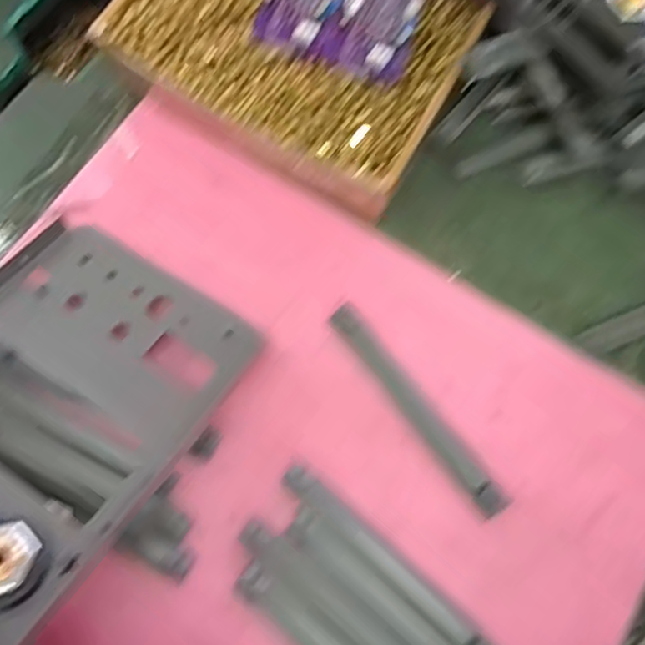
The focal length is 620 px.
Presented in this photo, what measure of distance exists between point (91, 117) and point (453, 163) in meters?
0.253

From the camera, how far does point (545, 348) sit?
1.298ft

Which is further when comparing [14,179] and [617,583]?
[14,179]

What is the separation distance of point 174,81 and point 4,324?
17.7 cm

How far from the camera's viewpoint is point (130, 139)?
1.334 ft

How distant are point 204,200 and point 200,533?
20.1 cm

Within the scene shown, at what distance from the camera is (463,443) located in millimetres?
379

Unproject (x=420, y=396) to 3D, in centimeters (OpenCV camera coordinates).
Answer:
(5.9, 4.3, 38.1)

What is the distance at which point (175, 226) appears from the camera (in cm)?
40.5

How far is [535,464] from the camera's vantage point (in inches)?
15.06

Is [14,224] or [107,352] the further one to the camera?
[14,224]

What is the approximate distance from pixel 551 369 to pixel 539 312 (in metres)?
0.037

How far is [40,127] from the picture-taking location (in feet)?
1.385

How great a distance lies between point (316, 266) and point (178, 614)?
206mm

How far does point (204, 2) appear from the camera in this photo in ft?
1.276

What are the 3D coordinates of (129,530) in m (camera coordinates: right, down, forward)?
(-0.104, 0.111, 0.356)

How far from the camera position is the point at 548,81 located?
370 millimetres

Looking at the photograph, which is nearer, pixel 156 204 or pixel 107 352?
pixel 107 352

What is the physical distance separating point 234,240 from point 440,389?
0.529 feet

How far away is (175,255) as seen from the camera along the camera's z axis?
0.404 m

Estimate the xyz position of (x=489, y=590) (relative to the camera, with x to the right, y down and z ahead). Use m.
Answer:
(0.093, 0.147, 0.363)
